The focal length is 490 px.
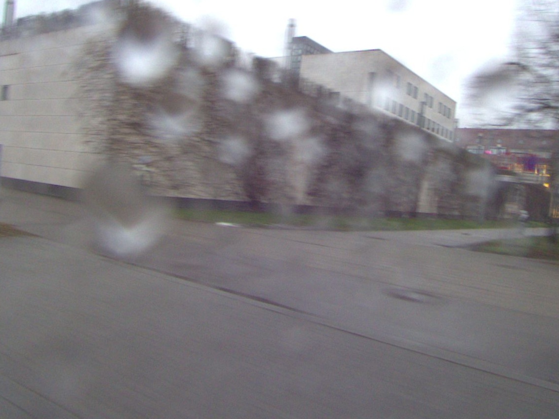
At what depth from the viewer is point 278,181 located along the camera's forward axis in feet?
76.4

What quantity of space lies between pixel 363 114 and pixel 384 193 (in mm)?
5567

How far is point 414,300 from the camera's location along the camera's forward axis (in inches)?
247

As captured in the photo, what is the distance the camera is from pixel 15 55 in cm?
1990

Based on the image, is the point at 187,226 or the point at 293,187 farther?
the point at 293,187

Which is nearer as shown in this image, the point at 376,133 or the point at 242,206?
the point at 242,206

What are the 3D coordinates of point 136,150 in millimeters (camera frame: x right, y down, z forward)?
(-4848, -1955, 16759)

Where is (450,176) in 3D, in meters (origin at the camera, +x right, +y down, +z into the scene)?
(15.58, -2.90, 43.73)

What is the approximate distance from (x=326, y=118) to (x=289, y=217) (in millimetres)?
7685

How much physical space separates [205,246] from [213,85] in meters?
11.3

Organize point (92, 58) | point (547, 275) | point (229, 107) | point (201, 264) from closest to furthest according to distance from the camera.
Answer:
point (201, 264) < point (547, 275) < point (92, 58) < point (229, 107)

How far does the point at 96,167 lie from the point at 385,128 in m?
20.8

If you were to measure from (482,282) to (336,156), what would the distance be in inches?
785

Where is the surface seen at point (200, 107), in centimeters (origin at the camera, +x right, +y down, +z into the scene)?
(-301, -379, 1881)

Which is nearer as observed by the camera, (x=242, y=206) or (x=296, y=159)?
(x=242, y=206)

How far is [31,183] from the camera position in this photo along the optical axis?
1888cm

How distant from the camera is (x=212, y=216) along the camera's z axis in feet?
52.6

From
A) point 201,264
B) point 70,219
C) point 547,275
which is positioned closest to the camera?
point 201,264

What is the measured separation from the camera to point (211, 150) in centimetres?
1954

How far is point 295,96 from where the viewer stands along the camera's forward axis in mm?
23638

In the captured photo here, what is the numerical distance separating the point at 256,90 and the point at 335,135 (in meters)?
7.15

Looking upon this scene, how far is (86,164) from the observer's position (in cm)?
1670

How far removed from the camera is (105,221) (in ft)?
39.7
